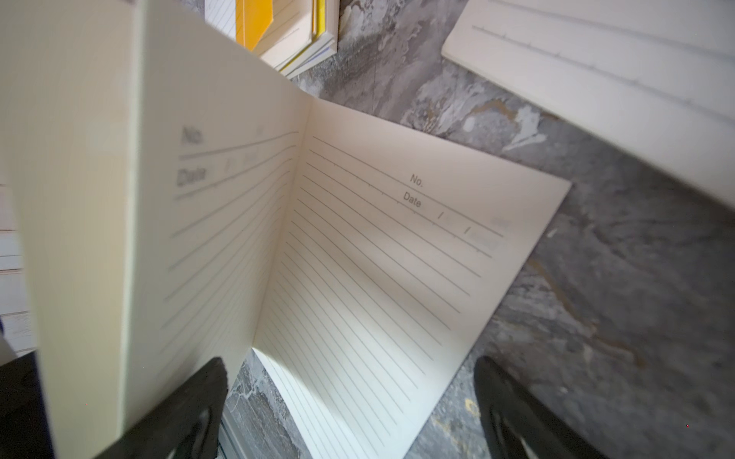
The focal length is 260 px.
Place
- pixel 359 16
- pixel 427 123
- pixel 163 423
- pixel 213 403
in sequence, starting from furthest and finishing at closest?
pixel 359 16, pixel 427 123, pixel 213 403, pixel 163 423

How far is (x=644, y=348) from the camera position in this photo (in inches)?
2.72

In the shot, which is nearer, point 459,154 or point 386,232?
point 459,154

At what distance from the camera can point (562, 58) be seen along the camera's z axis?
0.08 m

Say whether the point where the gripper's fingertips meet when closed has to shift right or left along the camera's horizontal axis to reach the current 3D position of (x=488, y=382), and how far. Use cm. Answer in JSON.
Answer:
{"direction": "right", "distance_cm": 4.6}

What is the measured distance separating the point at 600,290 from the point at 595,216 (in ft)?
0.07

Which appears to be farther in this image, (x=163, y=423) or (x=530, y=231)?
(x=530, y=231)

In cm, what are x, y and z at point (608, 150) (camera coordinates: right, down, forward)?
(7.3, -2.0, 7.4)

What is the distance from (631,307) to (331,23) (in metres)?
0.17

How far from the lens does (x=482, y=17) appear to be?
96 millimetres

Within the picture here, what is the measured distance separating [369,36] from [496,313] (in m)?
0.14

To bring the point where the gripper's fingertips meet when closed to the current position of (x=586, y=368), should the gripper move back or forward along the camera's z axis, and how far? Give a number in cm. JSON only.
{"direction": "back", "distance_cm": 1.8}

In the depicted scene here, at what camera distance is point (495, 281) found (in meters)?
0.10

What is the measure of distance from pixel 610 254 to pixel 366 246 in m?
0.09

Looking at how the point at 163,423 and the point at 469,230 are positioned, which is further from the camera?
the point at 469,230

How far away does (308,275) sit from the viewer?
17.6cm

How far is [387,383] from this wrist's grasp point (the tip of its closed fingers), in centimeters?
4.7

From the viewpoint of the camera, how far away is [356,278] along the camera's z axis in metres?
0.14

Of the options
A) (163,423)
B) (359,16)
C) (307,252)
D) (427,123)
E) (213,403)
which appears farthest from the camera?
(307,252)

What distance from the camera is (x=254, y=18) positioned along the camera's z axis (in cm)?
14.2

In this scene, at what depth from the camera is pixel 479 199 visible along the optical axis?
9.8cm

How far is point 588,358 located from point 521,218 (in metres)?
0.04

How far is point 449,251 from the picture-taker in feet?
0.35

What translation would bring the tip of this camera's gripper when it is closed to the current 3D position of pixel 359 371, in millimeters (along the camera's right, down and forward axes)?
(3, 26, 50)

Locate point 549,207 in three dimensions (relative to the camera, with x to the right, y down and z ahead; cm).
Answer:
(6.4, -0.6, 8.3)

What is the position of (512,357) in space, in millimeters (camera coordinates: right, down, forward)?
(57, 43, 91)
